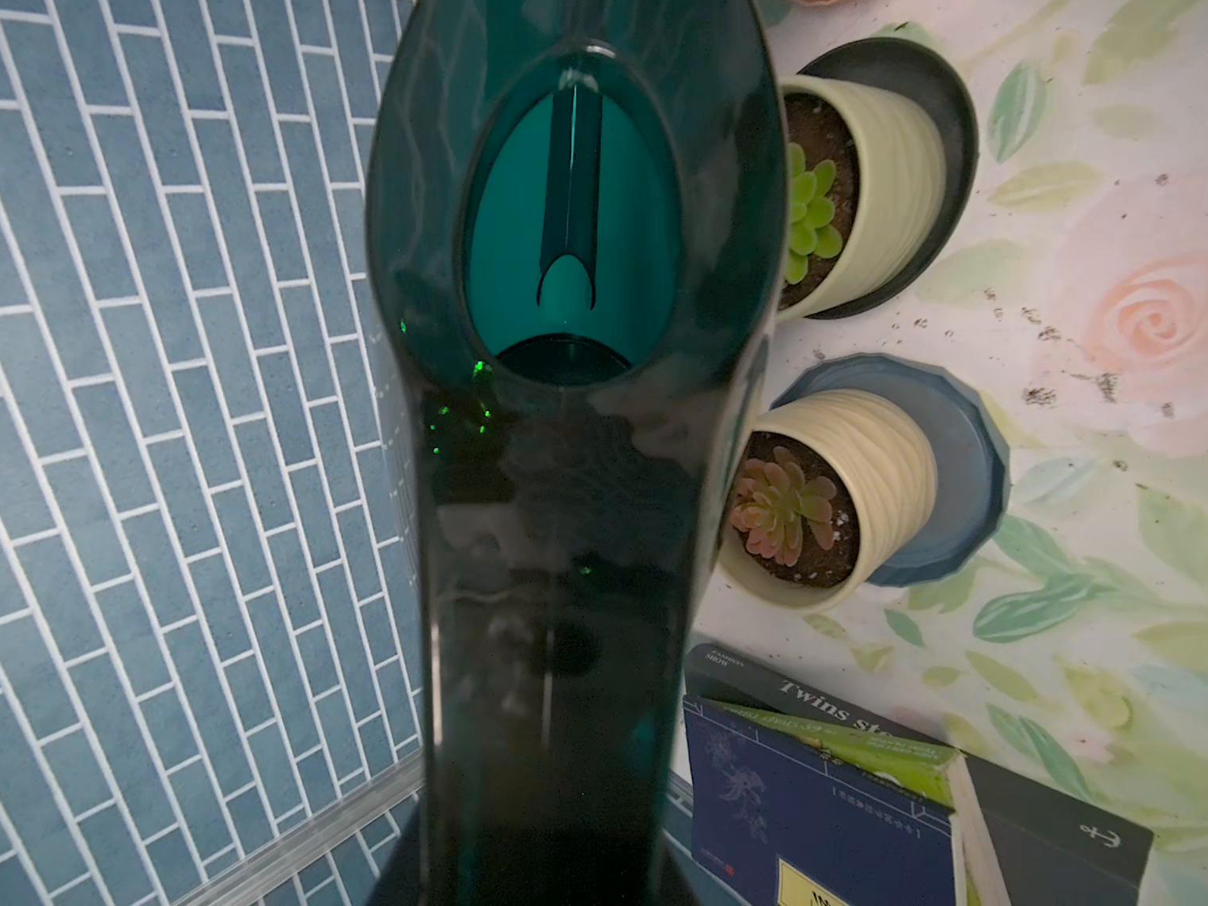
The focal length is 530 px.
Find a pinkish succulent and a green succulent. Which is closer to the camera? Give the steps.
Pinkish succulent: at (780, 502), depth ≈ 30.3 cm
Green succulent: at (812, 235), depth ≈ 24.9 cm
Compare the depths: 24.9 < 30.3
Closer to the camera: green succulent
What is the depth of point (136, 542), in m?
0.52
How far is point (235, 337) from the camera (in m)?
0.56
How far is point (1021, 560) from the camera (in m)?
0.29
